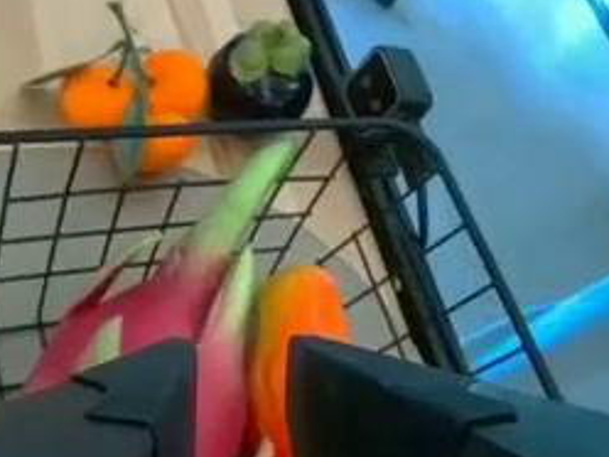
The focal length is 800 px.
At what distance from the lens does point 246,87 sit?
1.501 feet

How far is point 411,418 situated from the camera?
2.88 inches

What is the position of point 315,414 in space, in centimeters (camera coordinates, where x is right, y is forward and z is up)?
(0.1, 8.8, -2.0)

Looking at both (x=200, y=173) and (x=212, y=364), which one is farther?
(x=200, y=173)

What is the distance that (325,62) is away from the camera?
0.563m

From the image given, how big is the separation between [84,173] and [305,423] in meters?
0.362

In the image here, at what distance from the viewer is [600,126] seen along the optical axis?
2.417 metres

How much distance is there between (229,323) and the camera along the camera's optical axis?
12.07 inches

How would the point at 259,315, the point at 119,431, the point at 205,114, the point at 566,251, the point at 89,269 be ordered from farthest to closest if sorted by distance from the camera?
the point at 566,251, the point at 205,114, the point at 89,269, the point at 259,315, the point at 119,431

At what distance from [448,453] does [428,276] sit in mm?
434

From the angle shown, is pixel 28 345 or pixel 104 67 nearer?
pixel 28 345

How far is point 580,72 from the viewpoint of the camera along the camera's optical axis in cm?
253.2

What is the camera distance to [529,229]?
2039 millimetres

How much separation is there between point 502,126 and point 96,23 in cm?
185.2

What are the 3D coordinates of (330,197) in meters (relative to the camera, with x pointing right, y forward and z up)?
(0.014, 0.505, 0.019)

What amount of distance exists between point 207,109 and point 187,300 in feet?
0.650

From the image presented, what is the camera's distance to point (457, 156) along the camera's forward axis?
6.813ft

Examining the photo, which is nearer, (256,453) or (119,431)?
(119,431)

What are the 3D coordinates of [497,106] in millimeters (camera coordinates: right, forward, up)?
(504, 2264, 326)

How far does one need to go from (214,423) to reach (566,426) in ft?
0.774

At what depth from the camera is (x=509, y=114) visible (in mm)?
2265

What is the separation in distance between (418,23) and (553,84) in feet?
1.444

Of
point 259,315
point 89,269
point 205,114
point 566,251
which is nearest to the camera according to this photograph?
point 259,315
